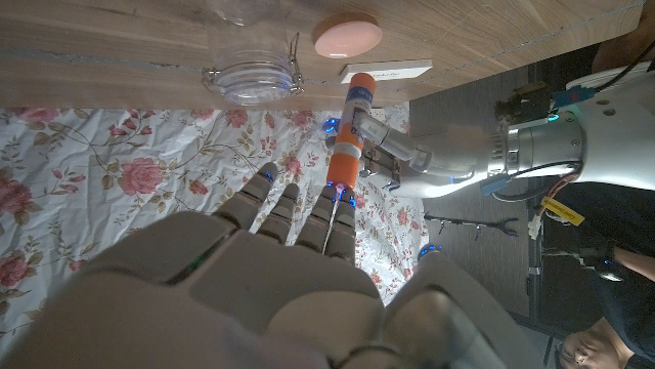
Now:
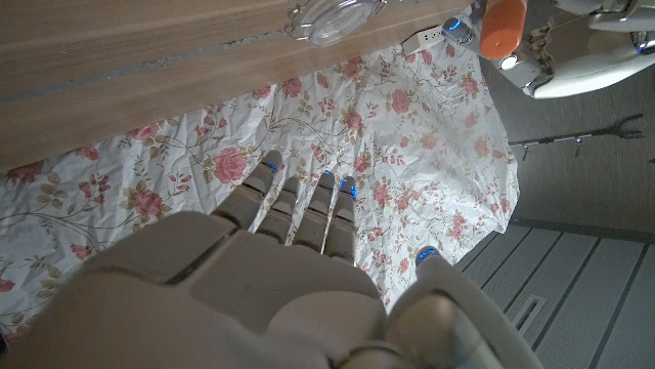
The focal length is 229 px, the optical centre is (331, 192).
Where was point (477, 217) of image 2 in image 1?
[391, 279]
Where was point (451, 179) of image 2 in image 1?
[373, 240]
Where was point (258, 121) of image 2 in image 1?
[190, 139]
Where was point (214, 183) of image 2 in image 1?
[114, 192]
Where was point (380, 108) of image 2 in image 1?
[319, 160]
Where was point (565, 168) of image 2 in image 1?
[467, 248]
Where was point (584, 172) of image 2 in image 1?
[480, 255]
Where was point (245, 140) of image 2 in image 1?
[168, 155]
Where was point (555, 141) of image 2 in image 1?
[463, 224]
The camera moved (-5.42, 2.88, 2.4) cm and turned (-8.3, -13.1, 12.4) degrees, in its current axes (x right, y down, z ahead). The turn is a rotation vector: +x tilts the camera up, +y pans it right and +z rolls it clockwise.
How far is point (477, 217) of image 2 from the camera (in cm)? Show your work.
In image 1: (391, 279)
Lens distortion: small, but non-square pixels can throw off triangulation
Estimated depth ≈ 99.1 cm
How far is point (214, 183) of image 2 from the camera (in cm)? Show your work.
In image 1: (114, 192)
Lens distortion: small
Corrected for the turn = (114, 192) rotated by (8.3, 13.1, -12.4) degrees = (198, 196)
Disparity in x = 198 − 214 = -16 px
Pixels from centre = 198 − 331 = -133 px
Depth = (focal length × move right − pixels from centre × move ahead) / disparity = (229 × (-5.42) − (-133) × 2.4) / (-16) = (-1241.18 − (-319.2)) / (-16) = -921.98 / (-16) = 57.6 cm
